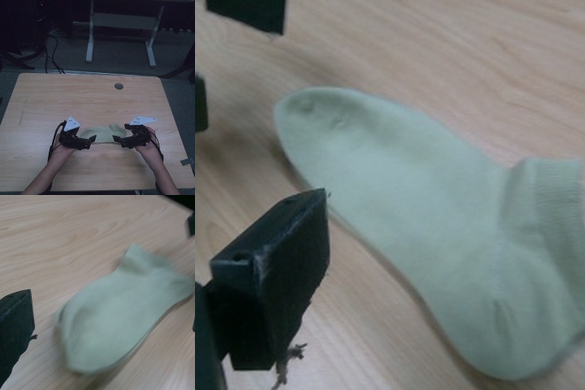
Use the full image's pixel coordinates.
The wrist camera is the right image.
farther from viewpoint point 244,296 vs the sock at pixel 436,202:
the sock at pixel 436,202
viewer distance to point 532,124:
201 millimeters
point 356,52 observed depth:
281 millimeters
point 358,255 z-depth:
180 millimeters
line length point 244,296 to the sock at pixel 436,202:
130 millimeters
